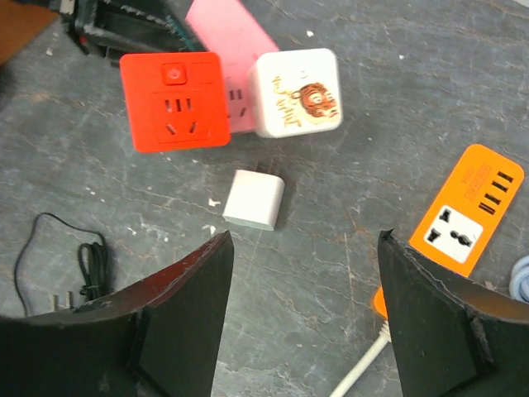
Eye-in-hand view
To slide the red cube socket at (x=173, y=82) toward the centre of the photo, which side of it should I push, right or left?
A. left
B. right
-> A.
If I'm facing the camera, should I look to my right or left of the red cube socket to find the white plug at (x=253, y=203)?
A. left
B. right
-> A.
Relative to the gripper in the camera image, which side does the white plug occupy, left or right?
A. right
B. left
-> B.
